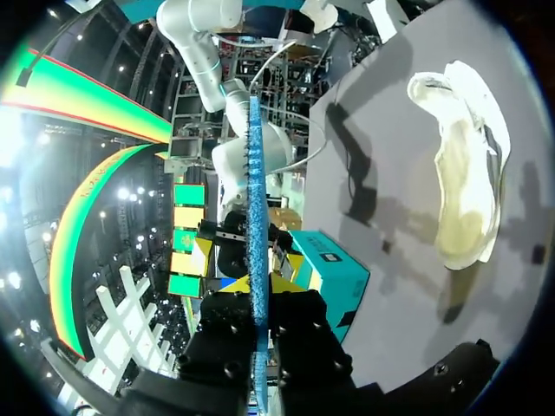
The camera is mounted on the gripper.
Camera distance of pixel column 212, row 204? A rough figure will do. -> 686 centimetres
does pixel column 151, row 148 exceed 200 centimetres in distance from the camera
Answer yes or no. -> yes
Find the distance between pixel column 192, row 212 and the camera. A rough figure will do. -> 687 centimetres
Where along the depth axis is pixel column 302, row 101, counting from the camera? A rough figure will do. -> 228 centimetres
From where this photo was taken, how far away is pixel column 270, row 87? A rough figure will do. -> 215 centimetres
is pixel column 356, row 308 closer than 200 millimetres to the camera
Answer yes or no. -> no
